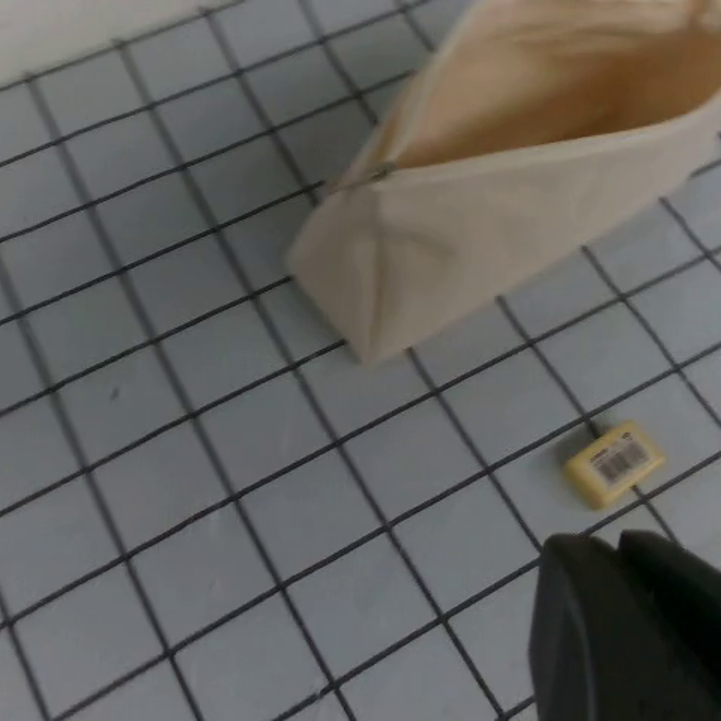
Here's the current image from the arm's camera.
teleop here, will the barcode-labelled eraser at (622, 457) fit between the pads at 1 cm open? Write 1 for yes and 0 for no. 0
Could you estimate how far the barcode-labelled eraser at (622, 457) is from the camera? Approx. 39.7 cm
